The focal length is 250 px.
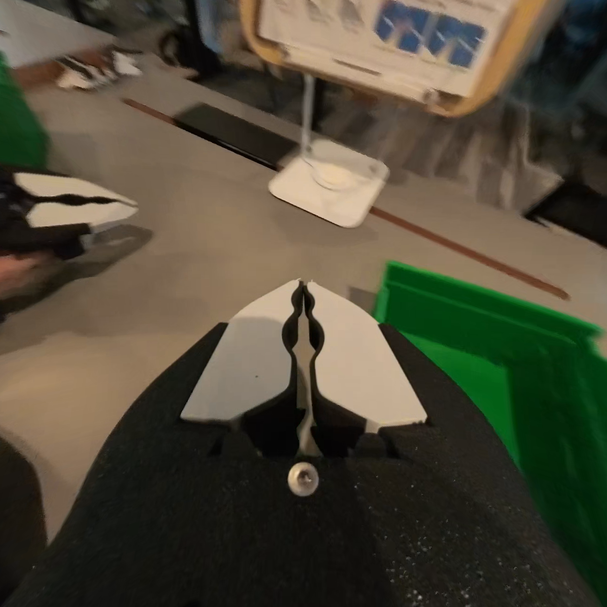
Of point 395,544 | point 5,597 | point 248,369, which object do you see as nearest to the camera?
point 395,544

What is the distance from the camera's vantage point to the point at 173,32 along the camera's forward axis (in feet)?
6.50

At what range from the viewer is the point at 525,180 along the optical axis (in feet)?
6.20

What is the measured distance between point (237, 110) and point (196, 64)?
213.6 cm

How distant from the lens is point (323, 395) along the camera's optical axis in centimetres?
6.9

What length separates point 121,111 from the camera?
20.33 inches

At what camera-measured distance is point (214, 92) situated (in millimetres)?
605

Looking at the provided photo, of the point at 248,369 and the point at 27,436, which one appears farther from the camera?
the point at 27,436

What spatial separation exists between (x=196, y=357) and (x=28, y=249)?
0.29m

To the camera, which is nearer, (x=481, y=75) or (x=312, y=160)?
(x=481, y=75)

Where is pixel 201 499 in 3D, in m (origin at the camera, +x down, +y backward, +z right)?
(0.035, -0.046, -0.018)

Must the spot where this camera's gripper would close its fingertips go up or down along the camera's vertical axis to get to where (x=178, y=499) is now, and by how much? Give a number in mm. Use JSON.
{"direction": "down", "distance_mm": 45}

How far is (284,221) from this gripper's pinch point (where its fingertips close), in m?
0.30

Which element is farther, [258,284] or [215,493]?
[258,284]

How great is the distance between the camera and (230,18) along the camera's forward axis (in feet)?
9.59

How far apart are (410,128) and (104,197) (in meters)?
2.51

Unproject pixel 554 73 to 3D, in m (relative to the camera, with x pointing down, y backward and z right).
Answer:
(-2.455, -2.718, 2.674)

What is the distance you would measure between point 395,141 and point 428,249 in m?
2.00

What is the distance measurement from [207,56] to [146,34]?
941mm

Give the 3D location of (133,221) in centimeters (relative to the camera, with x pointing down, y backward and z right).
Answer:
(-12.1, -37.4, -24.9)

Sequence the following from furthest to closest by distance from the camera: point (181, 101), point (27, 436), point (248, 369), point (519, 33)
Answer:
point (181, 101) > point (519, 33) > point (27, 436) > point (248, 369)

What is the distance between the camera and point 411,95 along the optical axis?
0.32 meters

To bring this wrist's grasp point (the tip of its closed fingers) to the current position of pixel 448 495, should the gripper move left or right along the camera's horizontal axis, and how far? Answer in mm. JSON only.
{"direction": "right", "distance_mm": 26}

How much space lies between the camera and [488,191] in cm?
175.3

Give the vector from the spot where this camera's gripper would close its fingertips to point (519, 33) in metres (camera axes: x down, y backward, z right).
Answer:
(-0.286, -0.136, 0.236)

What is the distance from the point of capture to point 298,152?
1.709 feet

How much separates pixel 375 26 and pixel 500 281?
1.269ft
